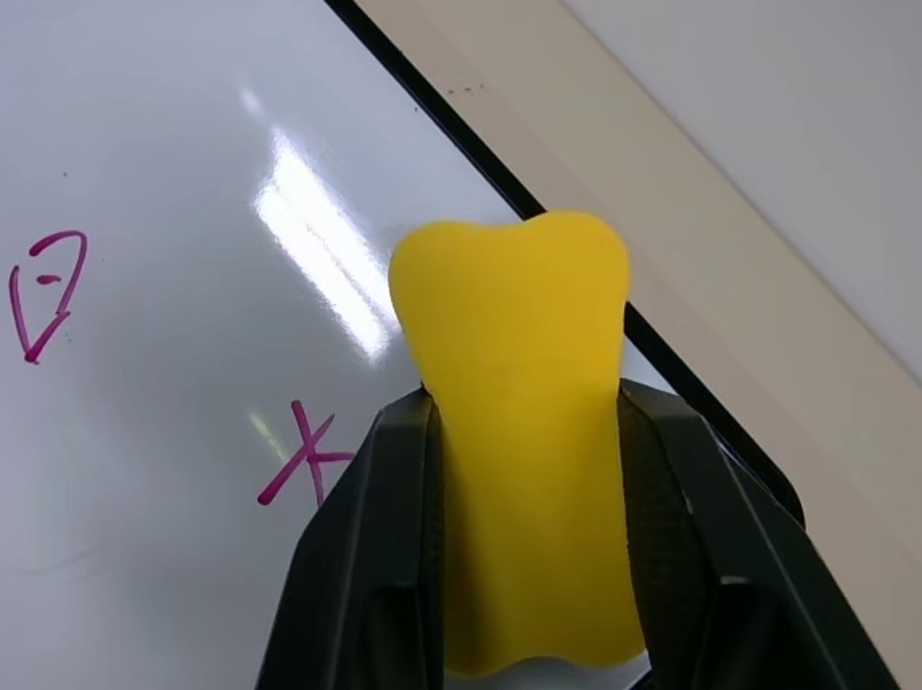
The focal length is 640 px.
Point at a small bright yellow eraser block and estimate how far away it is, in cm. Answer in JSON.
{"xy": [509, 311], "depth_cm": 9.6}
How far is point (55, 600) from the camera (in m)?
0.11
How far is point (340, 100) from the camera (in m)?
0.13
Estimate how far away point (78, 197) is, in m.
0.13
